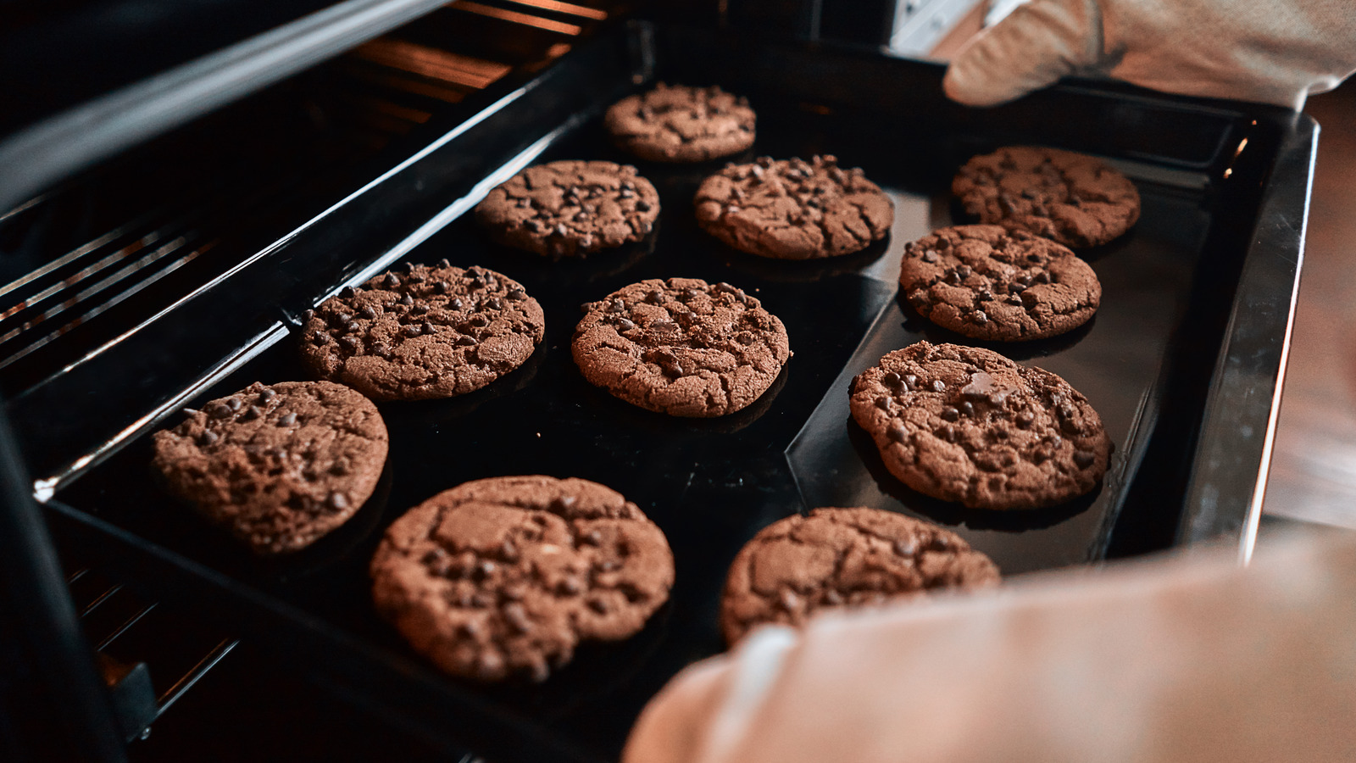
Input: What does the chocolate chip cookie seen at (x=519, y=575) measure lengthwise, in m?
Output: approx. 0.084 metres
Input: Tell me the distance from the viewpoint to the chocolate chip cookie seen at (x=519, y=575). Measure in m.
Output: approx. 0.296 metres
